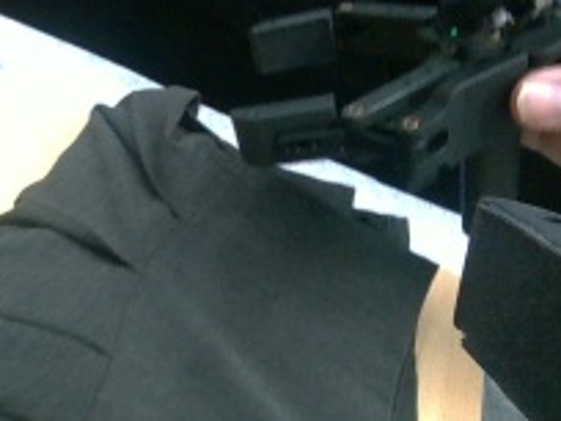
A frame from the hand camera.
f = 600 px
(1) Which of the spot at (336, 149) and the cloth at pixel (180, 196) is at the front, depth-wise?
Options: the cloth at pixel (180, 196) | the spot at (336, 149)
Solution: the spot at (336, 149)
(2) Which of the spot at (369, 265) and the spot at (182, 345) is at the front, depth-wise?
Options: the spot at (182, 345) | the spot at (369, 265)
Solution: the spot at (182, 345)
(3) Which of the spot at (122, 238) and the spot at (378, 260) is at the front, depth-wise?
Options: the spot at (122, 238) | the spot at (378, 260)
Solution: the spot at (122, 238)
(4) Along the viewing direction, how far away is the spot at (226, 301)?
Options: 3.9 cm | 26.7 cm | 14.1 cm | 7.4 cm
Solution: 26.7 cm
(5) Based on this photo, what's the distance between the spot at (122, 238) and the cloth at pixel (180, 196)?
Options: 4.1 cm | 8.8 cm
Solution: 4.1 cm
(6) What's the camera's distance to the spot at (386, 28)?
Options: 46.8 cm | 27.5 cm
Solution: 27.5 cm
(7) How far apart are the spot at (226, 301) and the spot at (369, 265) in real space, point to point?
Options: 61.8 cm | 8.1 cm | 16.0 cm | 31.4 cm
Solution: 8.1 cm
